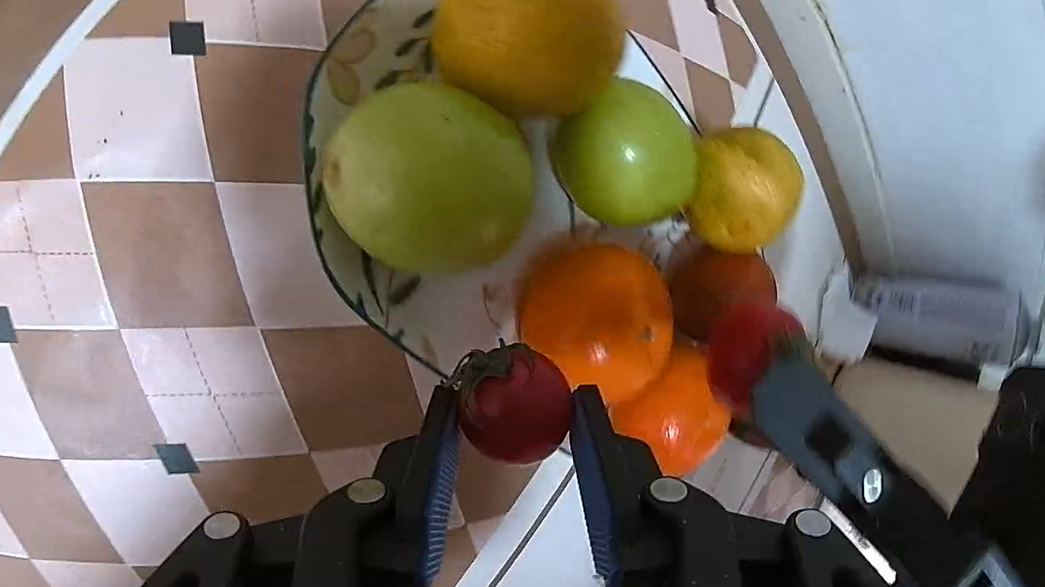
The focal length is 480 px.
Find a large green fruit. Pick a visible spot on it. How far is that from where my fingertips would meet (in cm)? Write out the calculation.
Where the fingertips would meet: pixel (511, 398), depth ≈ 13.1 cm
Large green fruit: pixel (430, 178), depth ≈ 13.0 cm
Forward = object depth − fingertip depth = 13.0 − 13.1 = -0.1 cm
Right of the fingertips ≈ -2.2 cm
Down from the fingertips ≈ -6.0 cm
Straight-line distance = √(forward² + right² + down²) = √((-0.1)² + (-2.2)² + (-6.0)²) = 6.4 cm
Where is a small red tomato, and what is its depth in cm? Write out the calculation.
Pixel: (515, 407)
Edge pixels: (502, 346), (524, 465)
Size in the image = √((524 − 502)² + (465 − 346)²) = 121 px
Real size ≈ 2.9 cm
Depth = focal length × real size / size in the image = 480 × 2.9 / 121 = 11.5 cm
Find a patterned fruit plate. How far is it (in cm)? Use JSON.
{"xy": [339, 68], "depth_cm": 14.7}
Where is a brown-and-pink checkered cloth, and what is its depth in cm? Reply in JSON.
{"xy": [130, 178], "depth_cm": 11.4}
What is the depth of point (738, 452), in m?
0.302
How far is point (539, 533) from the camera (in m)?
0.211
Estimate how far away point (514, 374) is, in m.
0.109
